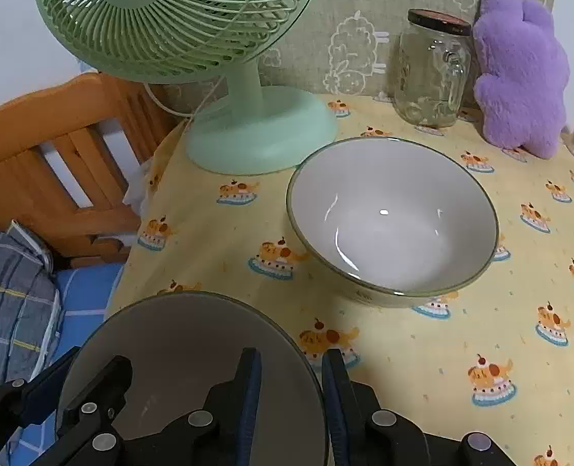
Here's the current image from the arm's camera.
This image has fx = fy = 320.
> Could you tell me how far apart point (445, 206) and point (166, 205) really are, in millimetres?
Looks like 237 mm.
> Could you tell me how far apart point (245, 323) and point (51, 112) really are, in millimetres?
Looks like 506 mm.
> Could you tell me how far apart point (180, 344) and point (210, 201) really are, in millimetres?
Looks like 164 mm.
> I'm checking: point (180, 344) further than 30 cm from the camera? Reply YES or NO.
NO.
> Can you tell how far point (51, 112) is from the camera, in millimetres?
Its depth is about 381 mm.
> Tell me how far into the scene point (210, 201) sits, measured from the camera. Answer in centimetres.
About 27.9 cm from the camera.
